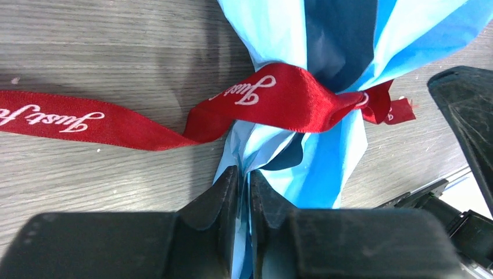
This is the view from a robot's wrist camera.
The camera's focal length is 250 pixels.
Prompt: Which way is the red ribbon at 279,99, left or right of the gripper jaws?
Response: right

